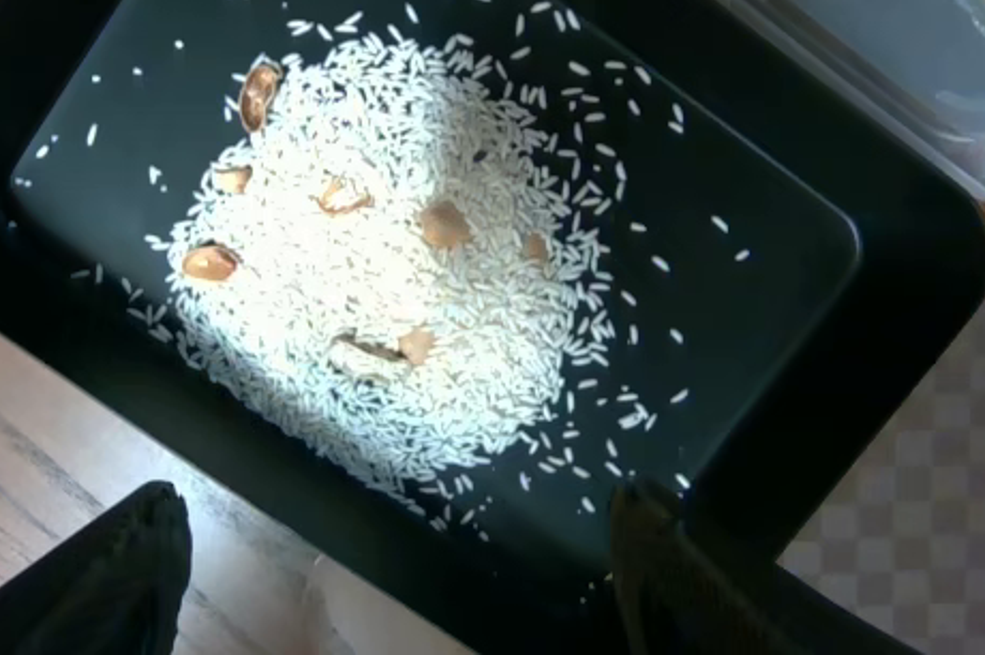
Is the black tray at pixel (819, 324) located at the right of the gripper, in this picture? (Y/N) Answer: Y.
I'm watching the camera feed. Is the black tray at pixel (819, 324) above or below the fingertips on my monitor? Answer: Above.
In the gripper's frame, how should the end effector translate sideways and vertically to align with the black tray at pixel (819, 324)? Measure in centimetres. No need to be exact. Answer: Right 14 cm, down 5 cm.
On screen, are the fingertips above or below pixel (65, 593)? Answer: Above.
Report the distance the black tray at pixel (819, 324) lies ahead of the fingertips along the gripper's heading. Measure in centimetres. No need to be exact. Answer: 13 cm.
